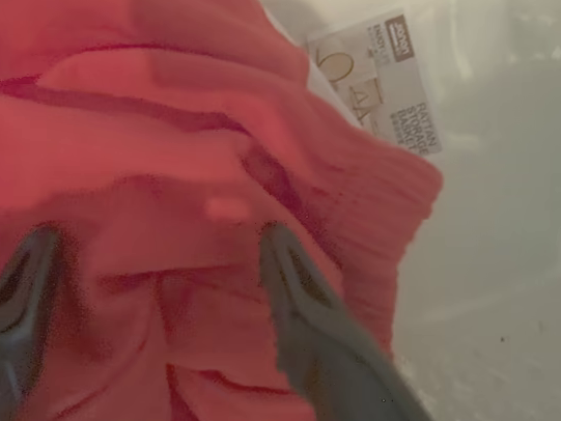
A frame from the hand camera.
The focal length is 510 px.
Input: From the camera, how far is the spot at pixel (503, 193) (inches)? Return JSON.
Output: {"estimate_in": 9.0}
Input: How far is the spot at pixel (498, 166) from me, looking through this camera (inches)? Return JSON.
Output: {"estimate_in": 8.9}
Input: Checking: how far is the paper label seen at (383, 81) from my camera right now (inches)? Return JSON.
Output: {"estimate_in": 8.5}
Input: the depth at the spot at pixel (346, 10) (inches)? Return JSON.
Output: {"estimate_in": 8.2}
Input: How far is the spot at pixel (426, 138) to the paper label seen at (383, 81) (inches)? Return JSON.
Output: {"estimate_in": 1.1}
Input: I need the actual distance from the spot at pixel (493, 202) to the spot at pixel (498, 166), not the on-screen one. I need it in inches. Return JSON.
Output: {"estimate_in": 0.6}
